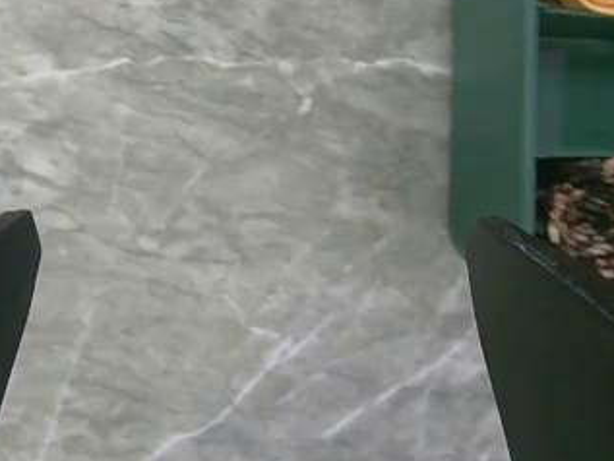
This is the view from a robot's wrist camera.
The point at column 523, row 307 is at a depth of 0.12 meters.
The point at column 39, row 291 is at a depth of 0.33 meters.
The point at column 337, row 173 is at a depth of 0.36 meters.
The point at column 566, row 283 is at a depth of 0.11 meters.
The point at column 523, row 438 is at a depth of 0.12 meters.
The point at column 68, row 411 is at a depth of 0.34 meters.
